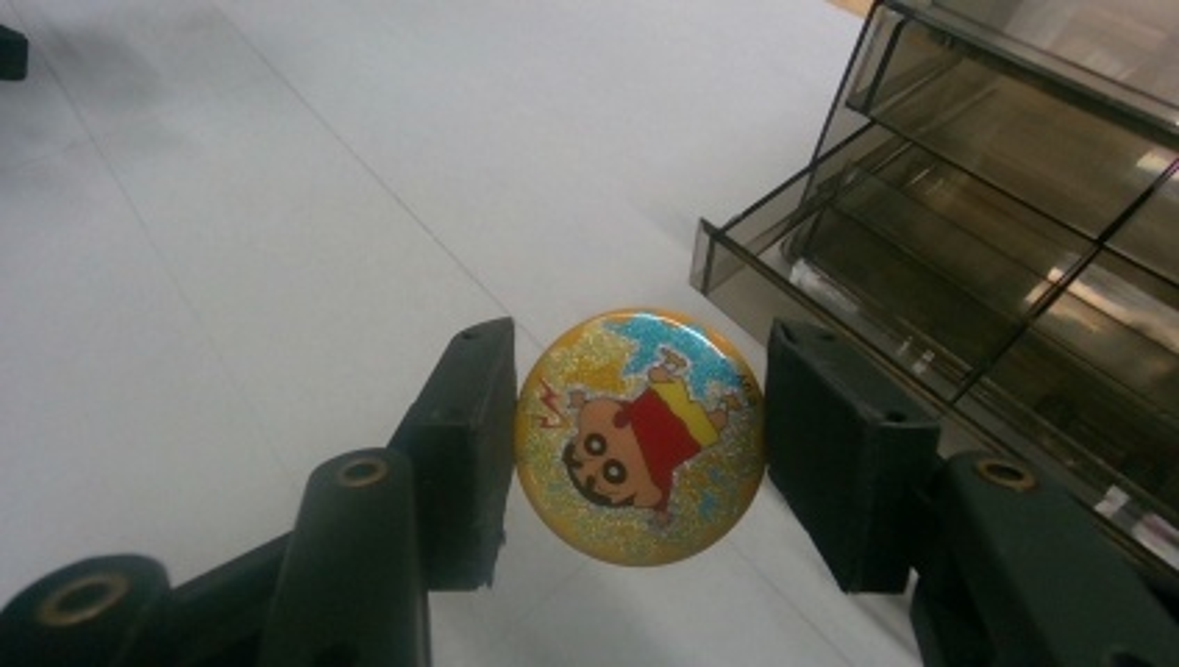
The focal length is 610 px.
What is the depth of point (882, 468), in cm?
6.9
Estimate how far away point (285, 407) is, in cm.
20.4
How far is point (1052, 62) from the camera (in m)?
0.144
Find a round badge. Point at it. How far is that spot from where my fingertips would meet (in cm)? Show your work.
Where the fingertips would meet: pixel (636, 368), depth ~ 11.2 cm
Round badge: pixel (640, 454), depth ~ 8.4 cm
Ahead = object depth - fingertip depth = 8.4 - 11.2 = -2.8 cm
Right of the fingertips ~ -0.2 cm
Down from the fingertips ~ 1.0 cm
Distance = sqrt(ahead**2 + right**2 + down**2) = sqrt((-2.8)**2 + (-0.2)**2 + 1.0**2) = 3.0 cm
